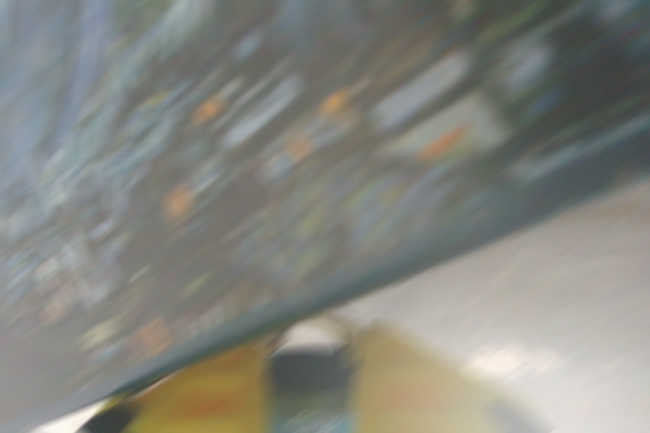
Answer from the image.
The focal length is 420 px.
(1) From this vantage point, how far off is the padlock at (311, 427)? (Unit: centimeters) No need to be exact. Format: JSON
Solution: {"value_cm": 8}
